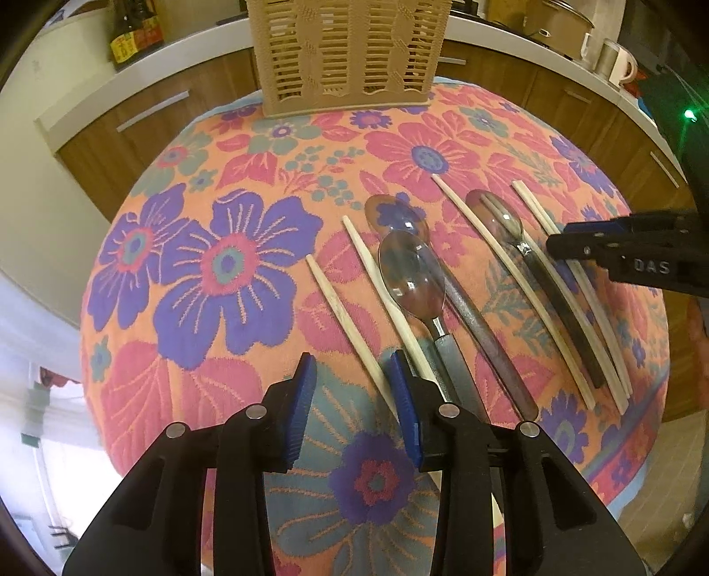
Input: ok so the point at (320, 158) and the point at (508, 326), which one is further away from the camera in this shot
Answer in a sentence.
Output: I think the point at (320, 158).
Input: Quick one: depth of the point at (585, 325)? Tell me briefly.
Output: 13.5 centimeters.
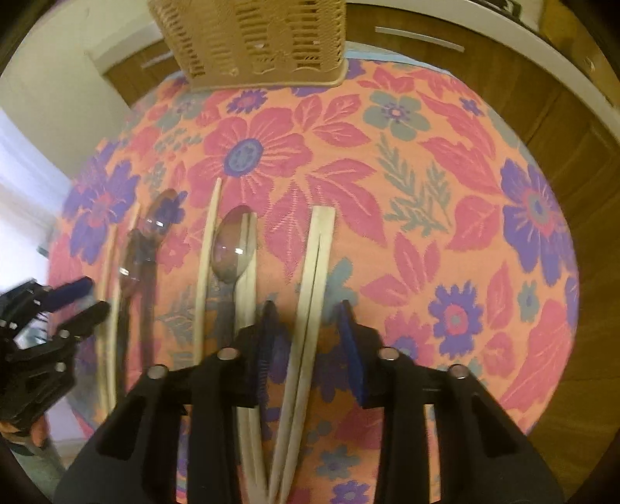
Input: ok so the point at (504, 323) and the point at (299, 110), which one is further away from the camera in this shot
Answer in a sentence.
Output: I think the point at (299, 110).
Input: Quick one: depth of the point at (371, 196)? Tell me briefly.
Output: 14.7 centimeters.
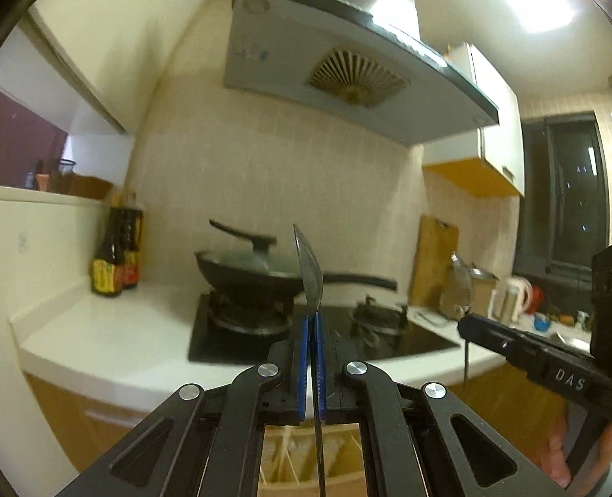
Input: ok so the point at (479, 245) and the point at (433, 154), which one is further away from the camera in this shot
Answer in a sentence.
Output: I think the point at (479, 245).
Input: Quick one: depth of the point at (328, 266)? Tell me briefly.
Output: 100.3 centimeters.
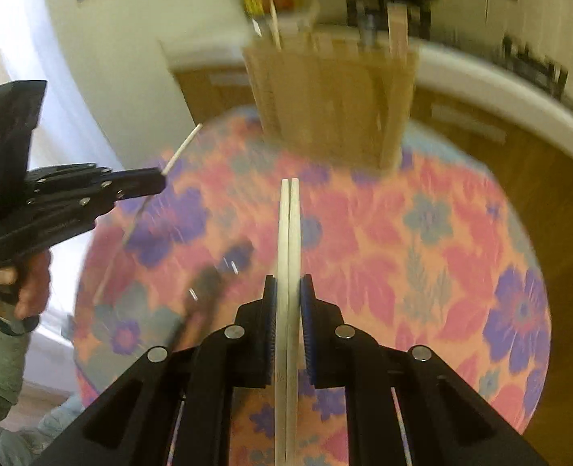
Input: ok so the point at (111, 67) and the point at (470, 217), which one is further away from the camera in this shot
Answer in a sentence.
Output: I think the point at (111, 67).
Input: Quick one: depth of the point at (226, 69)? Tell me briefly.
Output: 45.1 centimeters.
